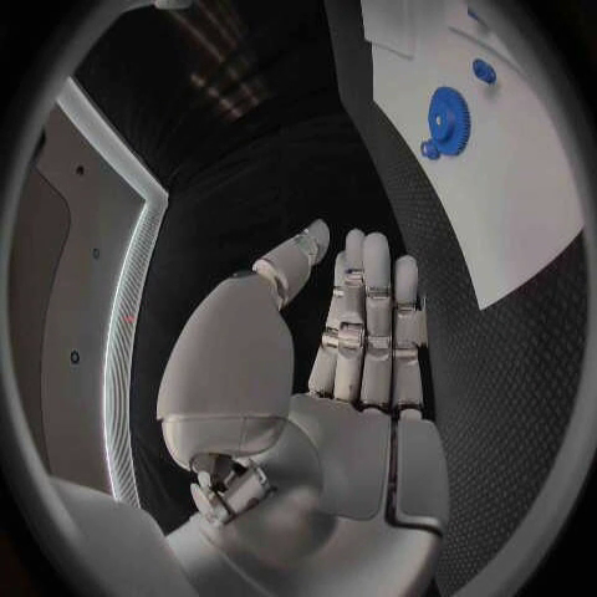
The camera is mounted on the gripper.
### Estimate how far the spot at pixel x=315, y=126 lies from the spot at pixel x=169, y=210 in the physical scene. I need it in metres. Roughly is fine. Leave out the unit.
1.47

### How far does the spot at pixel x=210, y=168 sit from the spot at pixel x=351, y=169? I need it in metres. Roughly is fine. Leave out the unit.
1.20

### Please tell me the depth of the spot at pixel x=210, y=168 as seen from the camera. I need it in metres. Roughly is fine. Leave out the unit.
1.21

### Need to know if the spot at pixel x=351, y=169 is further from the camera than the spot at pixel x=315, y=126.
No.

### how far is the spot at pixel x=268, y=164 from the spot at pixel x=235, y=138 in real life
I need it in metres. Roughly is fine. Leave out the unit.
0.43

